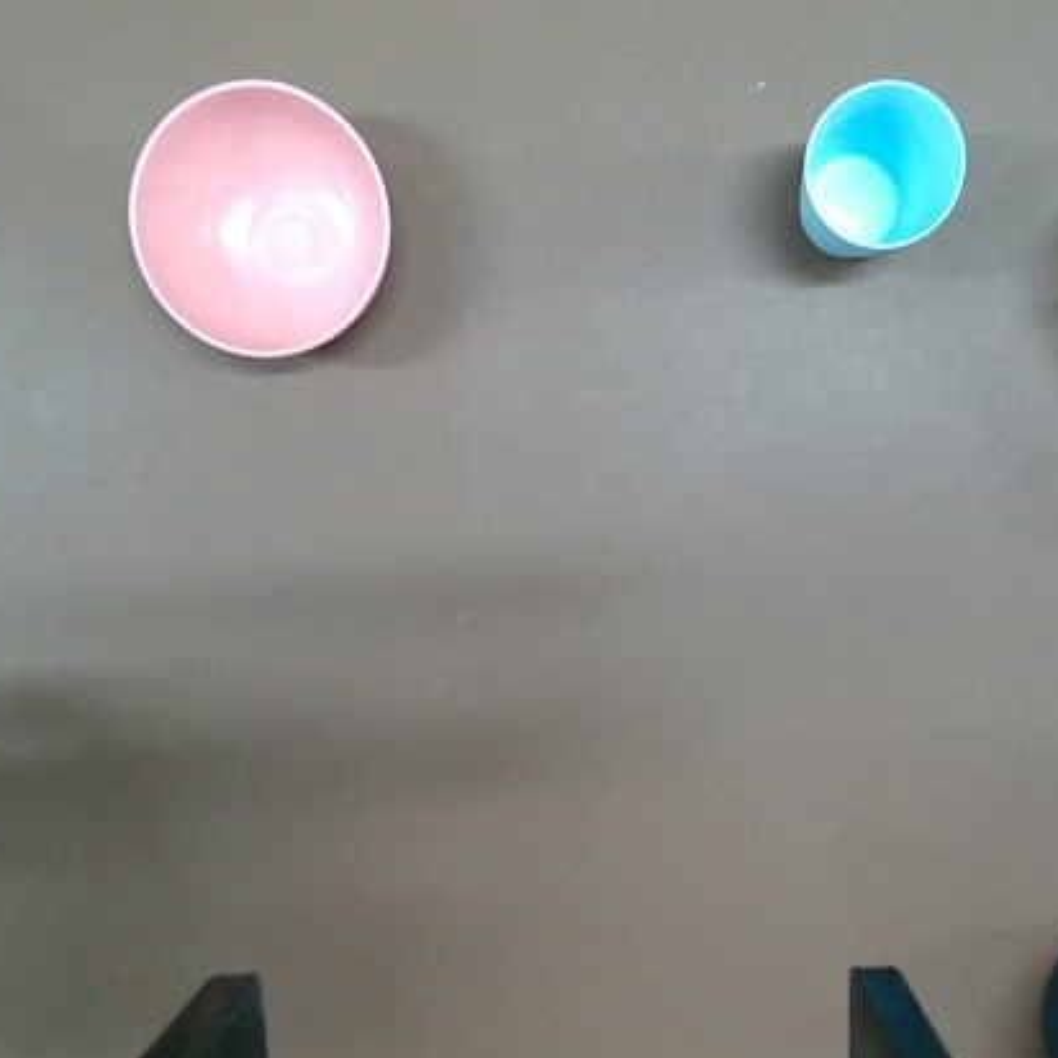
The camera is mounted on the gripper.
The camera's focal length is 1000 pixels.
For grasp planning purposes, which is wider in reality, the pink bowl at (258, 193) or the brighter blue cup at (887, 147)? pink bowl
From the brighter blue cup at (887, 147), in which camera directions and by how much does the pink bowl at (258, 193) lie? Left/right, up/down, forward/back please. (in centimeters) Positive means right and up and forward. -33.7, -1.7, 1.7
